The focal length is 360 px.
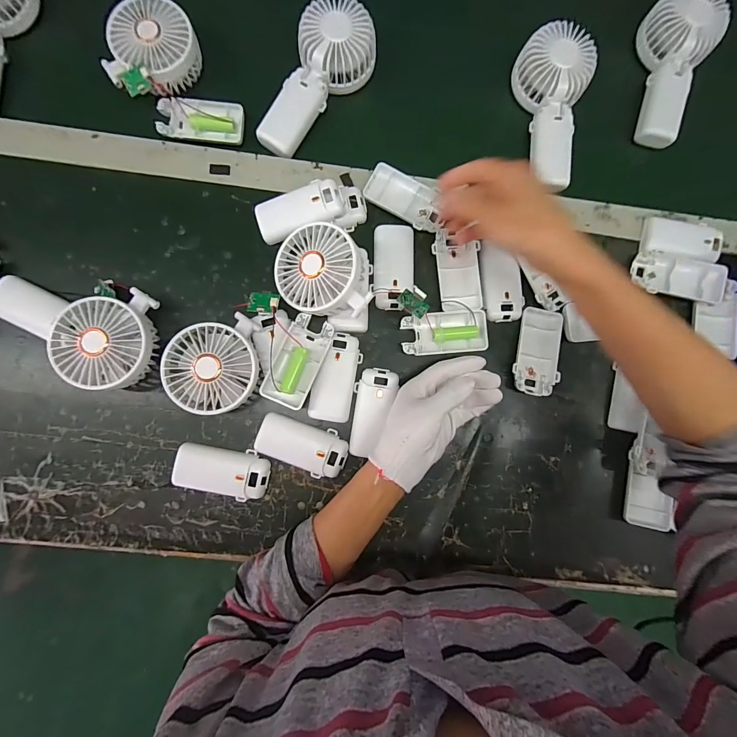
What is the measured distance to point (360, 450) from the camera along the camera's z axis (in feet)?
1.220

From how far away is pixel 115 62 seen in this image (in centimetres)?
39.2

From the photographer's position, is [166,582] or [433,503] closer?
[433,503]

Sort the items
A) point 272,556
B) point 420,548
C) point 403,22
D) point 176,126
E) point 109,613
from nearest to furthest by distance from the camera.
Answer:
point 272,556 → point 420,548 → point 176,126 → point 403,22 → point 109,613

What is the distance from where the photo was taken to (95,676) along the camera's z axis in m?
1.090

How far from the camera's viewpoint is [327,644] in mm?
238

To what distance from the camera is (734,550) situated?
0.226 meters

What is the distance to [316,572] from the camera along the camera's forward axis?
1.040 feet

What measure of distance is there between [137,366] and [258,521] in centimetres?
19.5

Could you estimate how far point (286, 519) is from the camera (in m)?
0.374

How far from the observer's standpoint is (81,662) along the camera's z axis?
108.3 cm

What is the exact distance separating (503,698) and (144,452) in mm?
365

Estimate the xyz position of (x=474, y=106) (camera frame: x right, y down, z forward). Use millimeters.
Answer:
(145, -358, 486)

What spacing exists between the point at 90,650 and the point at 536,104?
1.685 meters

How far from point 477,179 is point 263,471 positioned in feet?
1.119

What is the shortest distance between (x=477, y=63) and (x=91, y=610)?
155.8 cm

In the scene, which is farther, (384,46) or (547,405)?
(384,46)

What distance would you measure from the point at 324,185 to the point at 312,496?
32.7cm

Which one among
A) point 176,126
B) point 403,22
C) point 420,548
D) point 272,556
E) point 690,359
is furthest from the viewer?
point 403,22

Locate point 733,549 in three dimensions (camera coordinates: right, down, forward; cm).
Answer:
(23.2, 11.5, 22.6)

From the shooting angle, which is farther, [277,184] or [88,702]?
[88,702]

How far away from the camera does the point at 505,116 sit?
0.477m

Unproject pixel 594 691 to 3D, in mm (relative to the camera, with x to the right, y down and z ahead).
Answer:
(132, 188, 207)
